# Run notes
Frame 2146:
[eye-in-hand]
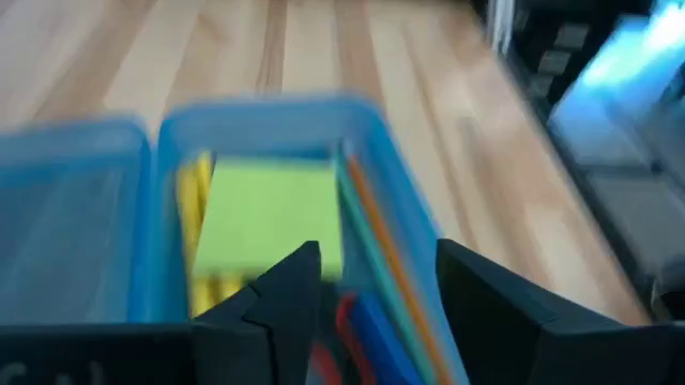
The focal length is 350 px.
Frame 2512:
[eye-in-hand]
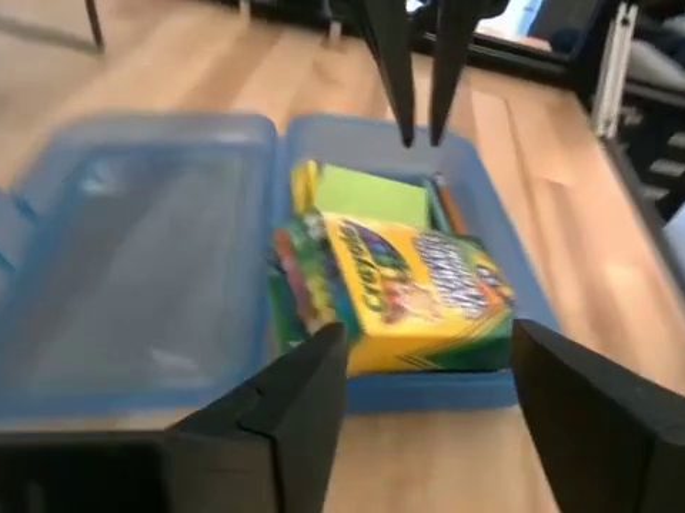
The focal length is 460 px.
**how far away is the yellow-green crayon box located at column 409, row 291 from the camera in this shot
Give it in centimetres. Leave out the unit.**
19.2

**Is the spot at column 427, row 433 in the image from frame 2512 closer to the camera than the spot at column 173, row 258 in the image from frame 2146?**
no

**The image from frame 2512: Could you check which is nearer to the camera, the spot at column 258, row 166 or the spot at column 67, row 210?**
spot at column 67, row 210

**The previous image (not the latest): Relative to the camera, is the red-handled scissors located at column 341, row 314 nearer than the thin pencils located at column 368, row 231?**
yes

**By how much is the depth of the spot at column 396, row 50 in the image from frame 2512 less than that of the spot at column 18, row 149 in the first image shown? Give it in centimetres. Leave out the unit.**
3.9

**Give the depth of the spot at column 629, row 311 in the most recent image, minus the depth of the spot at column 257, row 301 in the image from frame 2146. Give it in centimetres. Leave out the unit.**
22.7

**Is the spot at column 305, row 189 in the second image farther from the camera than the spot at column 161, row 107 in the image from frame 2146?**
yes

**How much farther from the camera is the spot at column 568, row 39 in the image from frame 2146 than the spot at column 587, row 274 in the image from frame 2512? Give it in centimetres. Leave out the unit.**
19.2

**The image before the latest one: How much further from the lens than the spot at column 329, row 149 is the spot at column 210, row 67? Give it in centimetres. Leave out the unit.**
5.5

